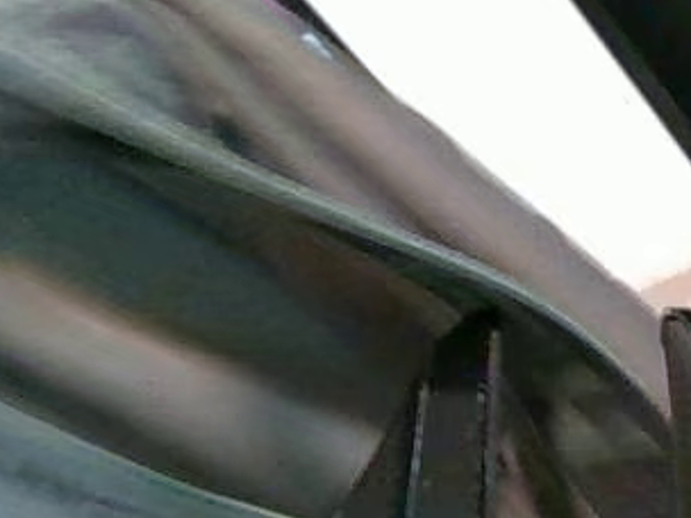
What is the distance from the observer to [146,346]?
0.118m

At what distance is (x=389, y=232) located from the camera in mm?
104

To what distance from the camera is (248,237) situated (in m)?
0.114

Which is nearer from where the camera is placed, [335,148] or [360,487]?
[360,487]

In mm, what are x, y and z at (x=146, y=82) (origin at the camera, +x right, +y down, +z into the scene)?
(-21, -20, 105)

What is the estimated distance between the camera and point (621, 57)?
1031 mm

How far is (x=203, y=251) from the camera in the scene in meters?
0.114

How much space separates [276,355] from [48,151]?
1.40 inches

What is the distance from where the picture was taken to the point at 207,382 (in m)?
0.118

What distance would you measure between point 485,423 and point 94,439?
1.98 inches

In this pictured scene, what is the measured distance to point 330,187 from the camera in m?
0.112

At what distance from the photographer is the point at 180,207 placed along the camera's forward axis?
0.367 ft

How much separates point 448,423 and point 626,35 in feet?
3.455

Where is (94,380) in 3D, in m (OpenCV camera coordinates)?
(-0.029, 0.014, 0.115)

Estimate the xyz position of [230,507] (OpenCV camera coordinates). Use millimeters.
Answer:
(-12, 28, 108)

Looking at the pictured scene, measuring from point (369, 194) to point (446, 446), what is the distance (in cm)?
4.0

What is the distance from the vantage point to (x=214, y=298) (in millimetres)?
117

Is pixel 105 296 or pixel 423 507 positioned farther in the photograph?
pixel 105 296

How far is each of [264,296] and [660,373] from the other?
0.048 metres

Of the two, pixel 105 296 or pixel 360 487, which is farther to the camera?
pixel 105 296

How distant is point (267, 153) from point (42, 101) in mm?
24
